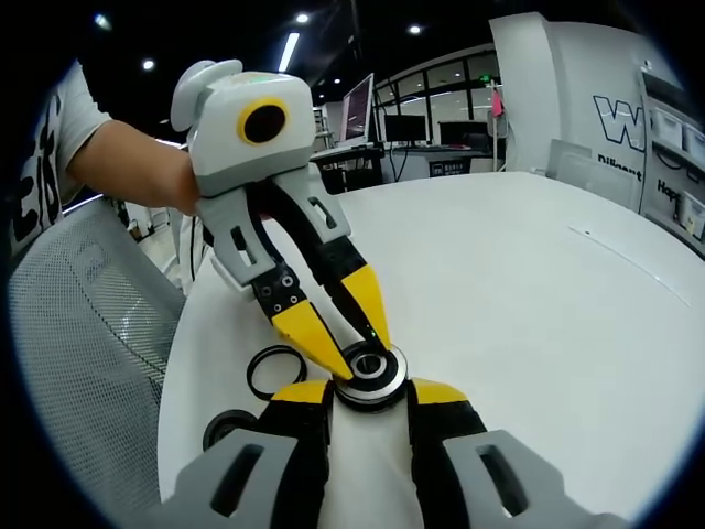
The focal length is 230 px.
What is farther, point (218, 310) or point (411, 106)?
point (411, 106)

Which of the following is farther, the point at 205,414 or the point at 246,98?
the point at 205,414

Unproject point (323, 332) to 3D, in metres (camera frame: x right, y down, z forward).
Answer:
(-0.020, 0.030, 0.111)

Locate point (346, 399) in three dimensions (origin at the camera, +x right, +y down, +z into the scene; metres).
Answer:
(-0.009, 0.069, 0.112)

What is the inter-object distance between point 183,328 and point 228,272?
5.88 inches

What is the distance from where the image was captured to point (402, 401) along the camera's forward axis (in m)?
0.114

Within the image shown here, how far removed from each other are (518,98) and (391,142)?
1.404 metres

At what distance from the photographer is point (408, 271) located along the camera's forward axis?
22.7cm

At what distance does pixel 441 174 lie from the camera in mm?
1779

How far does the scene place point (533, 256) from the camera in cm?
22.2

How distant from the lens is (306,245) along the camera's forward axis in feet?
0.475

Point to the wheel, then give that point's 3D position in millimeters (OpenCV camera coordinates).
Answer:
(370, 375), at (4, 55, 114)

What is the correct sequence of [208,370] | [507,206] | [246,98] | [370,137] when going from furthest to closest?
[370,137] > [507,206] > [208,370] > [246,98]

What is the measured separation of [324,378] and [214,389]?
83 millimetres

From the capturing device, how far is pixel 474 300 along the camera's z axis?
17.8cm

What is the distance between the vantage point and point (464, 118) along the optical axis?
2489 millimetres

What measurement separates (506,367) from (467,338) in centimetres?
3.5

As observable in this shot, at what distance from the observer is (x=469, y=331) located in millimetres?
151
